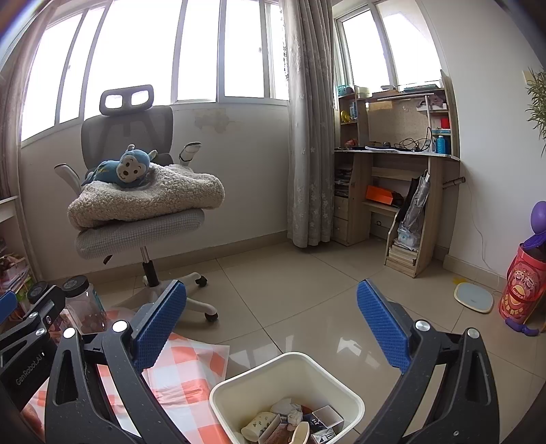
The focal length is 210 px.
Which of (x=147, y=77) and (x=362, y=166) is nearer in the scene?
(x=147, y=77)

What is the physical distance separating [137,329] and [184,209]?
0.622 metres

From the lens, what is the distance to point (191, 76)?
43.64 inches

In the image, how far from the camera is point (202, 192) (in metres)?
0.652

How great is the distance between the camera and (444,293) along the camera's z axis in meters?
0.817

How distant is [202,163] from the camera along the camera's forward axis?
1.273 metres

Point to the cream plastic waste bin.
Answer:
(353, 399)

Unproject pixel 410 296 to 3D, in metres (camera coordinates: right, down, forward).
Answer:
(0.710, 0.376, 0.874)

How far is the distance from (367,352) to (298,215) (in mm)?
969

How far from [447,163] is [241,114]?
1.412 meters

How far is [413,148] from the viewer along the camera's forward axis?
3.524 ft

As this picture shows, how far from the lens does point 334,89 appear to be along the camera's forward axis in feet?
4.893

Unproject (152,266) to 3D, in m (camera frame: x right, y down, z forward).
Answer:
(-0.529, 0.189, 0.806)

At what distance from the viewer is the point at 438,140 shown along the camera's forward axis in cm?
91.5

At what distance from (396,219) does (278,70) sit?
1.403 m

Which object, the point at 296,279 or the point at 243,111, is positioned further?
the point at 243,111

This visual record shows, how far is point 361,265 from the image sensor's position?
123.7 centimetres

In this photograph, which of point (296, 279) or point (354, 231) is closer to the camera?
point (296, 279)
